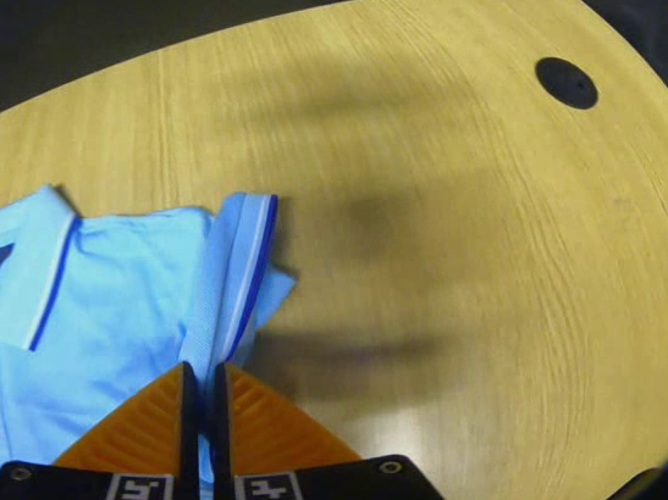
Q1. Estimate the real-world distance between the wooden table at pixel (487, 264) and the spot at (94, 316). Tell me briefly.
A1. About 8.7 inches.

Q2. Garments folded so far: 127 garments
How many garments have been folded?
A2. So far, 127 garments have been folded.

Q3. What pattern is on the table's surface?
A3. The table's surface has a wood-grain pattern.

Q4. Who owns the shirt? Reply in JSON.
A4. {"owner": null, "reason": "can't tell from the photo"}

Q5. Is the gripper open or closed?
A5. The gripper is closed, or nearly so, on the fabric.

